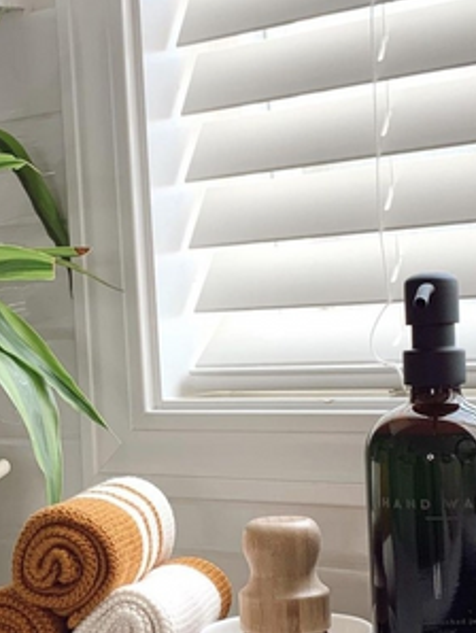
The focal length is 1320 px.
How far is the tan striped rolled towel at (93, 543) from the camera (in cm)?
95.7
